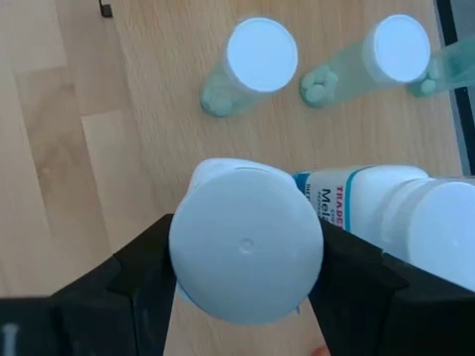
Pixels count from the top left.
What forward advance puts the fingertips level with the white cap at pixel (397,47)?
3.9 centimeters
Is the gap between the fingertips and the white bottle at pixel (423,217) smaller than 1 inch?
No
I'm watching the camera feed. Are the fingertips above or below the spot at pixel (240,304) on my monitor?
Above
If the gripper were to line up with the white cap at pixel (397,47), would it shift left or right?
Right
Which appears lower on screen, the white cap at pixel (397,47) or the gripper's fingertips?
The gripper's fingertips
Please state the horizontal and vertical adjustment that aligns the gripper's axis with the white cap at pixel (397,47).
Right by 6.4 centimeters / up by 5.9 centimeters
